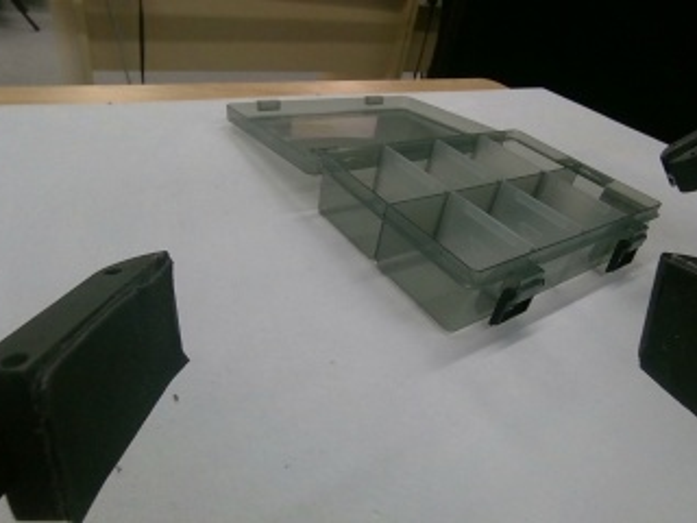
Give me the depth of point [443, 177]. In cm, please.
Estimated at 33.6 cm.
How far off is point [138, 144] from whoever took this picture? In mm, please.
I'd say 339 mm.
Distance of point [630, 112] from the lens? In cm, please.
Point [630, 112] sits about 103.6 cm away.
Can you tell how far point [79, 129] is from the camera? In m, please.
0.345 m or so.
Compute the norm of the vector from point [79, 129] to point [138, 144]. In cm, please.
Around 4.7 cm.
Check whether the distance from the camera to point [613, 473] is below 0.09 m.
no
